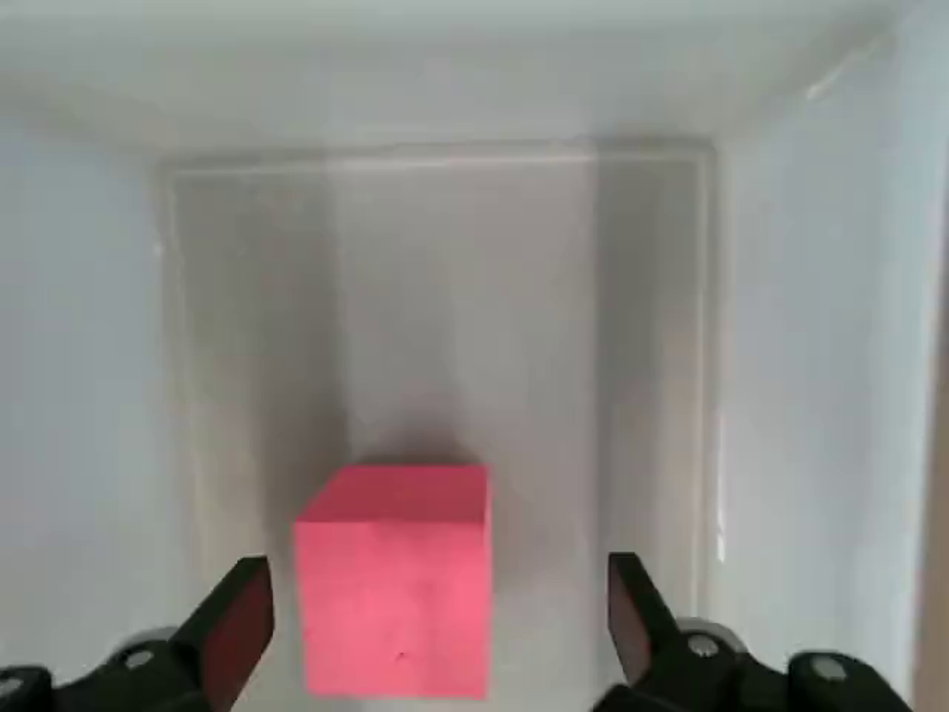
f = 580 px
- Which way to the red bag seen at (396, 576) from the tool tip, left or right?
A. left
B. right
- A.
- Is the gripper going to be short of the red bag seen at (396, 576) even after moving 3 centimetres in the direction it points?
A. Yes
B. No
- B.
